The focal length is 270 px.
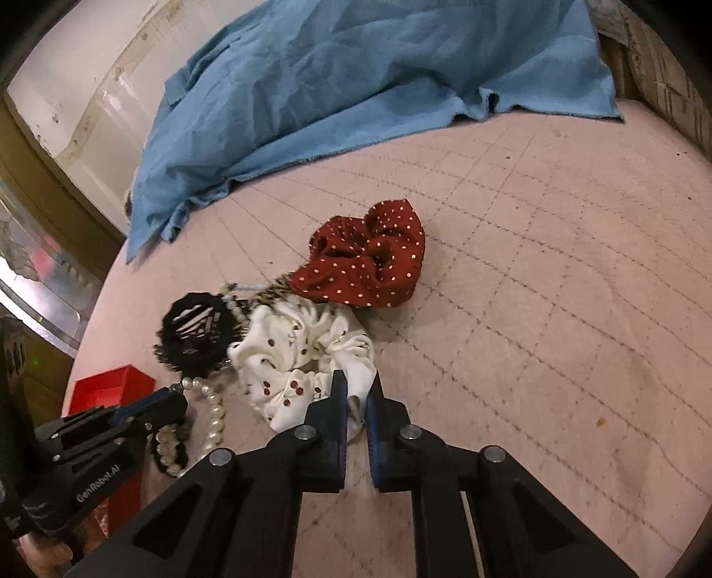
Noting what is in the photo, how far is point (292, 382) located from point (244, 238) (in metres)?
0.215

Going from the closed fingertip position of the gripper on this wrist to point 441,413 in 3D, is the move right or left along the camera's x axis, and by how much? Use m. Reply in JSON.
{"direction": "right", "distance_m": 0.041}

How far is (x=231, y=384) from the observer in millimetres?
177

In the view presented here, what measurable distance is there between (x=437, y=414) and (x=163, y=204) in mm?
588

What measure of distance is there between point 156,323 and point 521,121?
500mm

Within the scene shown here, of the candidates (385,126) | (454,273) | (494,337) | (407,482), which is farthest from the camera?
(385,126)

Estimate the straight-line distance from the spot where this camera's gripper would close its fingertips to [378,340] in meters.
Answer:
0.032

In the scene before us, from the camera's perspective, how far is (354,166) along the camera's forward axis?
273mm

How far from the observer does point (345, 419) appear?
0.089 meters

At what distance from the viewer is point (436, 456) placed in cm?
6.6

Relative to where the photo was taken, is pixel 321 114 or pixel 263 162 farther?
pixel 263 162

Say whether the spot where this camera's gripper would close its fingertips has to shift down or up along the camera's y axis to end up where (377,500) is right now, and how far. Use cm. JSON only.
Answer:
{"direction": "down", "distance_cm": 5.4}

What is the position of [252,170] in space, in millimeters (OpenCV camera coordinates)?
(-162, -224, 386)

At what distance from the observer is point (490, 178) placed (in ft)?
0.606

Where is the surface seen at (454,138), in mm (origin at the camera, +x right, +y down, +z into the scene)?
(109, -179, 236)

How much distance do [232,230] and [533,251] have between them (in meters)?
0.317

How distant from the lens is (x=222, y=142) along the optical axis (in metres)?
0.347

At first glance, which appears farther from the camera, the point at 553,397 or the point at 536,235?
the point at 536,235

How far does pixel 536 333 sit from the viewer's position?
0.379ft

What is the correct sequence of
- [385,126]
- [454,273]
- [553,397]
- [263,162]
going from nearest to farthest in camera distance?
[553,397] → [454,273] → [385,126] → [263,162]

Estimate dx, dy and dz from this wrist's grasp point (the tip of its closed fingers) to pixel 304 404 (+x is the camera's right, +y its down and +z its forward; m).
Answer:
(-0.022, 0.007, -0.013)

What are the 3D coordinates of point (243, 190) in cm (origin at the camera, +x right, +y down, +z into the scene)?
(-16.9, -18.4, 37.8)

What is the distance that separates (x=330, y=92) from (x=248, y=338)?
347 millimetres

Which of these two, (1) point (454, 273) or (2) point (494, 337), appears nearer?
(2) point (494, 337)

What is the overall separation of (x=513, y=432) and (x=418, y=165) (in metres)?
0.233

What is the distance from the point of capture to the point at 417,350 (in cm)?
14.0

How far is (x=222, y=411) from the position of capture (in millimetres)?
166
